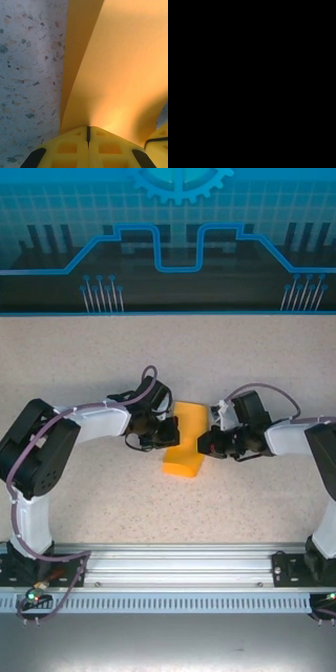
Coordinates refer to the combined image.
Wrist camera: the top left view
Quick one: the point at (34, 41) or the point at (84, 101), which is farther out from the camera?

the point at (84, 101)

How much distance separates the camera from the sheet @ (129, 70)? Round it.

0.09m

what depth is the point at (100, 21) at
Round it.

0.07m

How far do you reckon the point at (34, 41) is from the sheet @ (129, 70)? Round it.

0.06m

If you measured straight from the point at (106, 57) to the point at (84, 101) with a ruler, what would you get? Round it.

0.03m

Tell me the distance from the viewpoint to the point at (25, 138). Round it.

0.07m

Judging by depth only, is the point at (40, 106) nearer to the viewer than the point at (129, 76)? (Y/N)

Y

